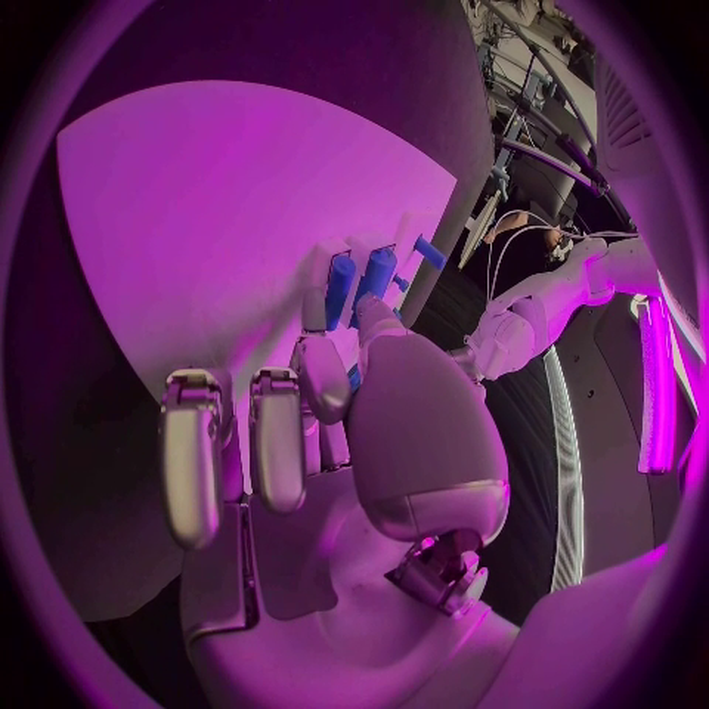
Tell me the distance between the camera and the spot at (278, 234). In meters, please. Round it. 0.09 meters
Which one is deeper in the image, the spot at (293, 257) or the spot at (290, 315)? the spot at (290, 315)
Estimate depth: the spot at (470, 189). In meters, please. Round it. 0.35 meters
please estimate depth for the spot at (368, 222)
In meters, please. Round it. 0.14 meters
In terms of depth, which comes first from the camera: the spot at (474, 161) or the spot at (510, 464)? the spot at (474, 161)
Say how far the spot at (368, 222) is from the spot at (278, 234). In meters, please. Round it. 0.08 meters
